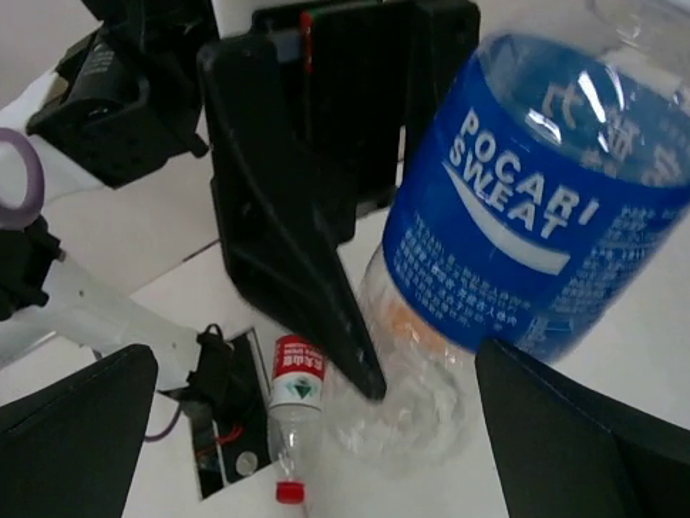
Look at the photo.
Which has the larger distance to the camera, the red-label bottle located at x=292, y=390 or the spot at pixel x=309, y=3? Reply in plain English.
The red-label bottle located at x=292, y=390 is further away.
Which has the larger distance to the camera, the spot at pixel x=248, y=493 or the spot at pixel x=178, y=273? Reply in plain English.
The spot at pixel x=178, y=273 is further away.
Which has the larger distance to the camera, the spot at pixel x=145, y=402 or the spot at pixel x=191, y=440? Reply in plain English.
The spot at pixel x=191, y=440 is further away.
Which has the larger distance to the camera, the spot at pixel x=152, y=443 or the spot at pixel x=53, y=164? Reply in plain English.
The spot at pixel x=152, y=443 is further away.
